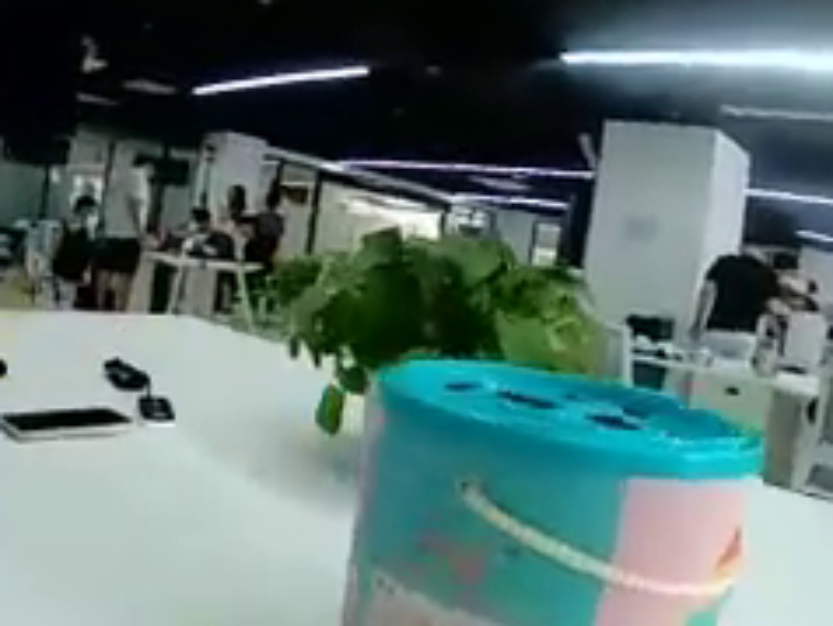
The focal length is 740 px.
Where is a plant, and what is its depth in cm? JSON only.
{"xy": [400, 299], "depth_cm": 74.7}
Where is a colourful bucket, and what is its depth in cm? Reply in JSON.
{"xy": [547, 519], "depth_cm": 27.7}
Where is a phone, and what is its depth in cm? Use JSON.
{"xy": [68, 421], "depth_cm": 83.3}
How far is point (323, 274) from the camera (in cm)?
81.8
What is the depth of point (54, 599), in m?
0.440
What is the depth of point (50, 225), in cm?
589.3
